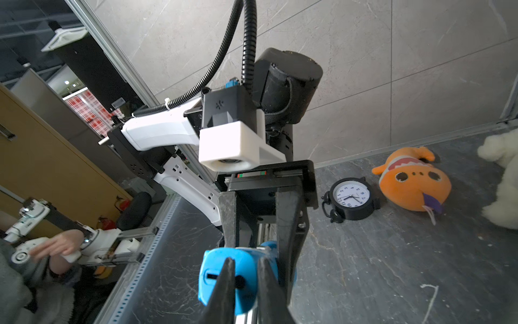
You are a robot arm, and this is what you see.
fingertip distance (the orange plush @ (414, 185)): 44.4 centimeters
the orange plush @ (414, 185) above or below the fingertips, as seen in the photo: above
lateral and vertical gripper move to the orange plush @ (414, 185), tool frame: right 34.1 centimeters and down 12.0 centimeters
